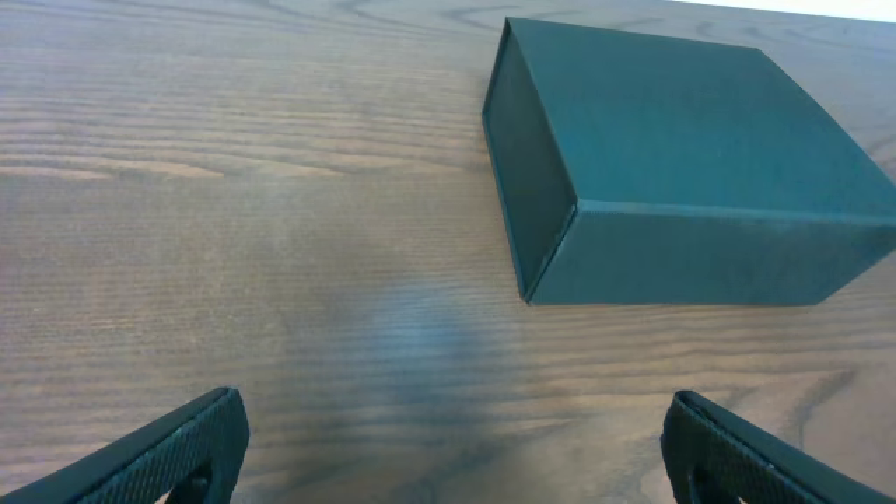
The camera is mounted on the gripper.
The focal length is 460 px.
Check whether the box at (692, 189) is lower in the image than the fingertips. No.
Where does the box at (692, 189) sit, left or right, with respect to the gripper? Right.
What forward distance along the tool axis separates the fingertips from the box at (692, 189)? 5.4 inches.
